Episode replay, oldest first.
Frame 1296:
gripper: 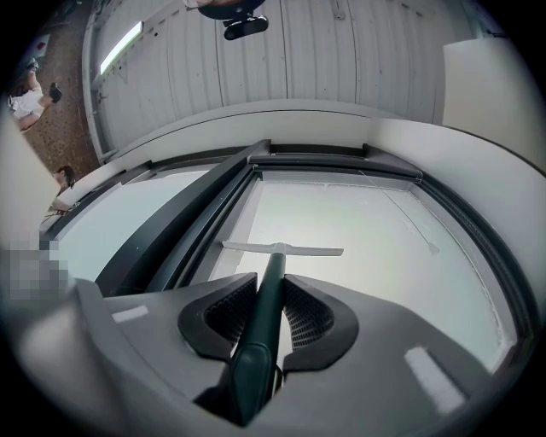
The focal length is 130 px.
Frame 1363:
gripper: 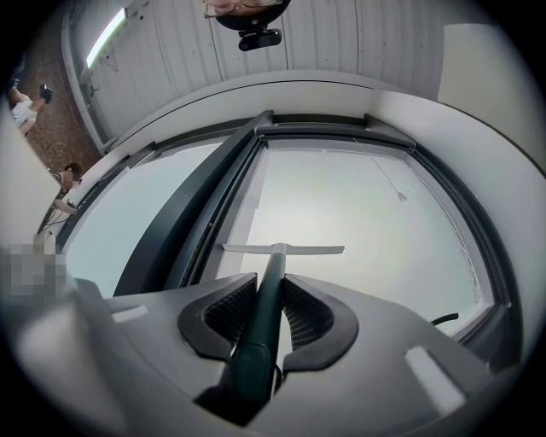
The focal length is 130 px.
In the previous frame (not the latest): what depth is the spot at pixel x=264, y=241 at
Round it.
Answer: 0.28 meters
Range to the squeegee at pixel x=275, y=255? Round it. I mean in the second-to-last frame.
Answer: 0.15 meters
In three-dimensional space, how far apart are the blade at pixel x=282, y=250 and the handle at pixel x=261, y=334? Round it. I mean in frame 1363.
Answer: 0.10 meters
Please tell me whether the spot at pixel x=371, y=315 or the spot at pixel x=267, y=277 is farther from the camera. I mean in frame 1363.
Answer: The spot at pixel x=267, y=277
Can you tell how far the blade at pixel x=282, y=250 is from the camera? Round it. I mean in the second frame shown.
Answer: 0.16 meters
